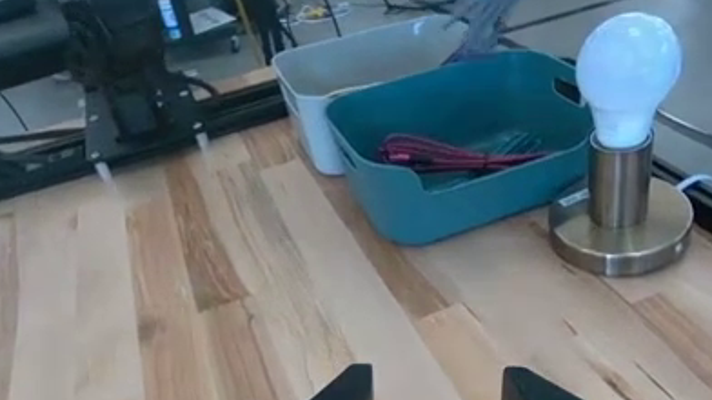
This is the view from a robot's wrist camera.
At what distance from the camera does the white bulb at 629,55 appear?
Around 13.1in.
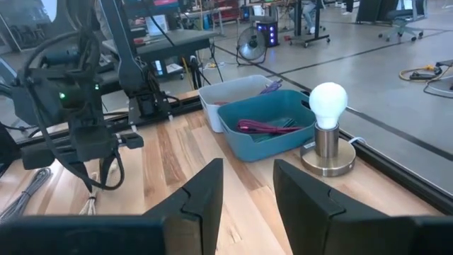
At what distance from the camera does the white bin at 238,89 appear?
Around 26.4in.
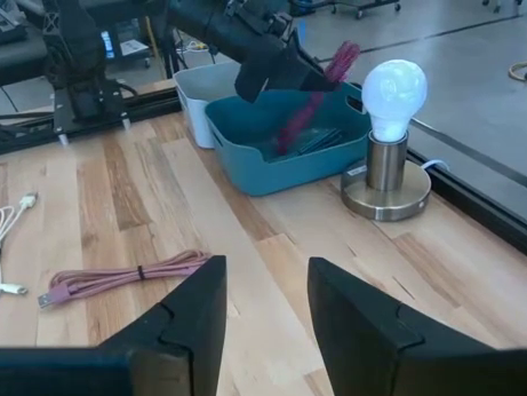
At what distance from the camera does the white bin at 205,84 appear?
Around 24.4in.
